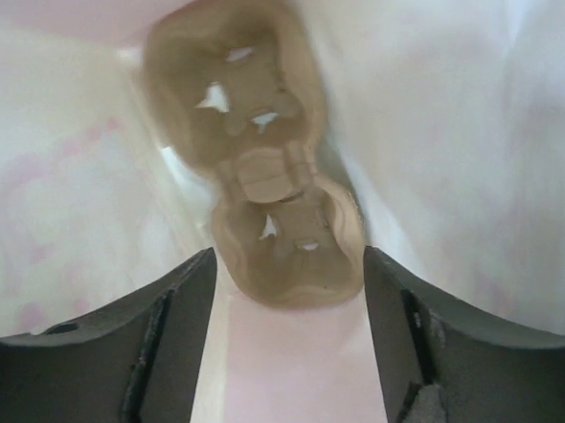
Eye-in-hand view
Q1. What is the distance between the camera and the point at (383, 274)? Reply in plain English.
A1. Measured from the camera, the point at (383, 274) is 4.4 in away.

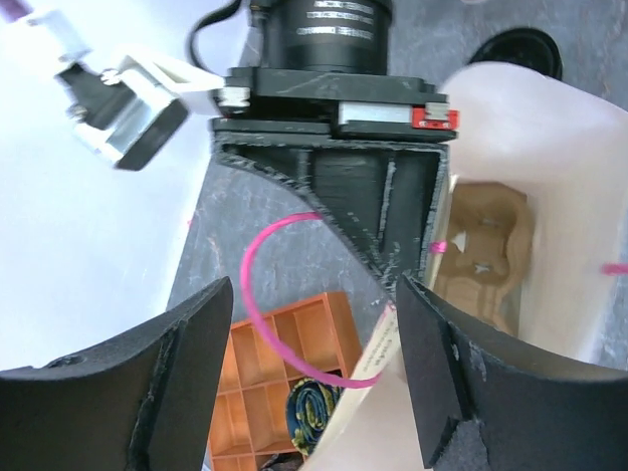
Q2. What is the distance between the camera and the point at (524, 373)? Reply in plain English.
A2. Measured from the camera, the point at (524, 373) is 2.4 in away.

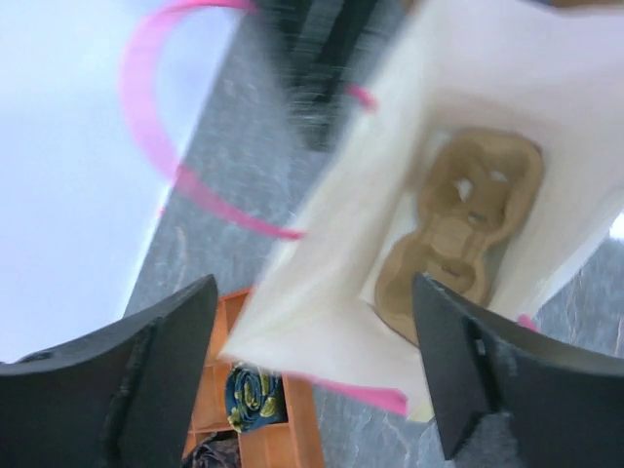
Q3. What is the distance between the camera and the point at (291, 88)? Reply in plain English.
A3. Measured from the camera, the point at (291, 88) is 6.1 in away.

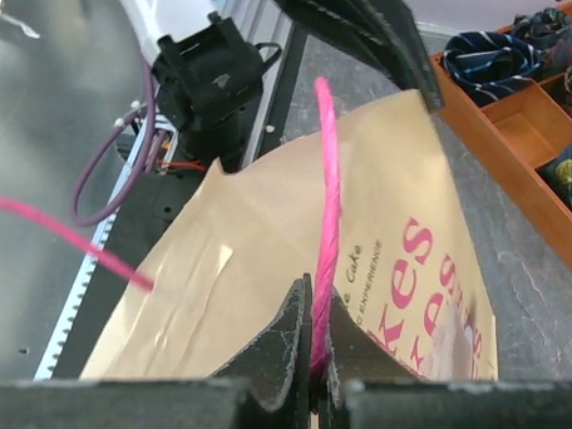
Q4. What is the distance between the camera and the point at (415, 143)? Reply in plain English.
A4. Measured from the camera, the point at (415, 143) is 9.1 in away.

